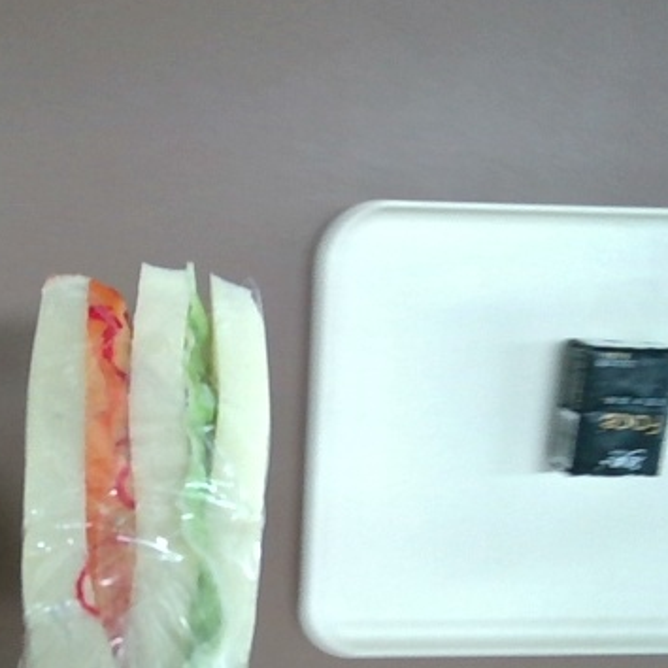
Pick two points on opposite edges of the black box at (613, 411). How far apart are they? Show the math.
True span ≈ 7.1 cm
Edges: (608, 475), (619, 346)
Apparent span = √((619 − 608)² + (475 − 346)²) = 129 px
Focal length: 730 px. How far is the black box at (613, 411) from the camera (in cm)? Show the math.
Depth = focal length × true span / apparent span = 730 × 7.1 / 129 = 40.2 cm
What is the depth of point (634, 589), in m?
0.454
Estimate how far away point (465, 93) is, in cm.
37.6
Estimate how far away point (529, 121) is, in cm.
38.1
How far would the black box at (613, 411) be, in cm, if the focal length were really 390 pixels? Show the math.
Depth = focal length × true span / apparent span = 390 × 7.1 / 129 = 21.5 cm
